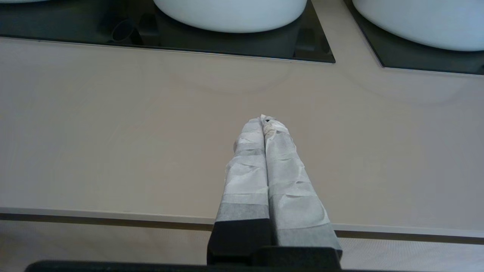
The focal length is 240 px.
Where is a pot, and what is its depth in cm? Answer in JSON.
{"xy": [230, 13], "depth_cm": 39.0}
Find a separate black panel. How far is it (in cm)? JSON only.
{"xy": [427, 62], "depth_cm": 41.5}
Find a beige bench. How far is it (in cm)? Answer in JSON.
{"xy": [113, 124], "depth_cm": 29.1}
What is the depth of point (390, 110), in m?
0.340
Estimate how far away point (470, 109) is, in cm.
35.3
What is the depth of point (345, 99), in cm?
34.8
